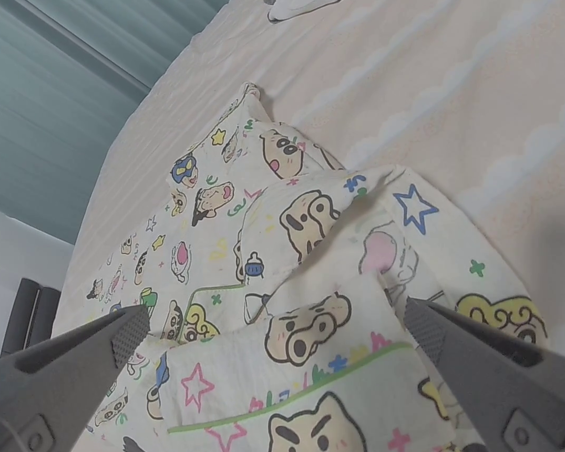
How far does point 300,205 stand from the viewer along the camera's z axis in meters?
0.161

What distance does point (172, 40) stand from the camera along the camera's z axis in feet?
3.714

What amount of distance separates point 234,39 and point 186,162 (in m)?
0.371

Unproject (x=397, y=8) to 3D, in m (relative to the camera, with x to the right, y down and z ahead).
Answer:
(0.117, -0.204, 0.199)

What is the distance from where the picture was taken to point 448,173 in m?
0.134

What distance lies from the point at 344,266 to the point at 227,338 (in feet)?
0.273

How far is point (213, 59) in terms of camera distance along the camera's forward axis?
54.9 cm

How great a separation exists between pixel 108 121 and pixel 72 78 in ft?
1.123

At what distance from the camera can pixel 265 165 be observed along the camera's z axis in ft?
0.674

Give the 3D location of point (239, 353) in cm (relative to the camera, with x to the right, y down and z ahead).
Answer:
(-2.4, 7.4, 15.3)

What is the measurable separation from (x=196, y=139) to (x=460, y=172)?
365mm

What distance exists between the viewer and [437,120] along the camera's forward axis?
0.483 ft

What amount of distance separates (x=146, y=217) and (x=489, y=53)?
468 millimetres

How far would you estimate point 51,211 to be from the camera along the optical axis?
1778mm

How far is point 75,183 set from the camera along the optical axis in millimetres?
1660

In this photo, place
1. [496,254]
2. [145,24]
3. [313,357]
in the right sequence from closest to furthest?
[496,254], [313,357], [145,24]

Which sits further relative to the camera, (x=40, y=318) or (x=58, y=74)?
(x=40, y=318)

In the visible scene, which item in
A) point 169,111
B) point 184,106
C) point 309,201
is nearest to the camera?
point 309,201

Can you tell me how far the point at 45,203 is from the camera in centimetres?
169.9

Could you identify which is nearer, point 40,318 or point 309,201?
point 309,201

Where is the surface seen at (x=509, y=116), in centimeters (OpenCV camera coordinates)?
(12.6, -5.4, 11.6)

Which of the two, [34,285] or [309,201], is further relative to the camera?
[34,285]

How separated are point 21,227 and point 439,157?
2764 millimetres
